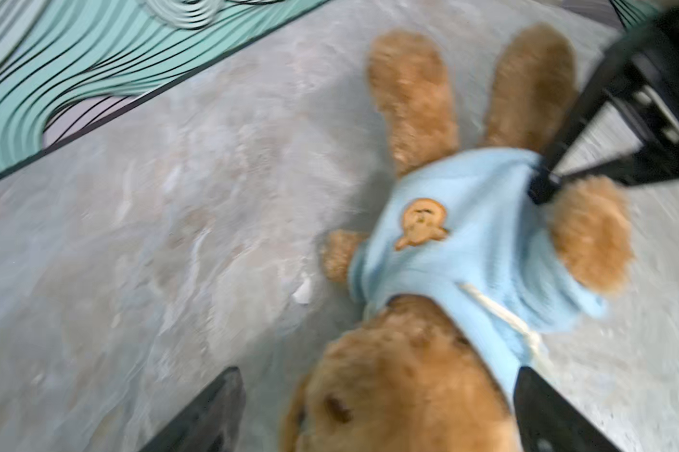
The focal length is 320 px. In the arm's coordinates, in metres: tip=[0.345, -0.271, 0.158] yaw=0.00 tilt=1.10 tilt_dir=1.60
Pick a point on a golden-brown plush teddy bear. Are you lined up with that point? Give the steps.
Golden-brown plush teddy bear: at (398, 395)
Going straight down, the gripper lands at: (380, 401)
Gap right in the picture ≈ 0.007 m
Gap up in the picture ≈ 0.002 m
Picture right, in the arm's axes = (cos(yaw), sin(yaw)) = (cos(0.00), sin(0.00)) = (1.000, 0.000)
Picture up, in the arm's axes = (-sin(yaw), cos(yaw)) = (0.000, 1.000)
Move = gap right * picture right + gap up * picture up = 0.007 * (1.000, 0.000) + 0.002 * (0.000, 1.000) = (0.007, 0.002) m
Goal = tip + move = (0.345, -0.271) + (0.007, 0.002) = (0.352, -0.269) m
Length of the move = sqrt(0.007^2 + 0.002^2) = 0.007 m
Lined up (within 0.02 m)? 0.007 < 0.02, so yes
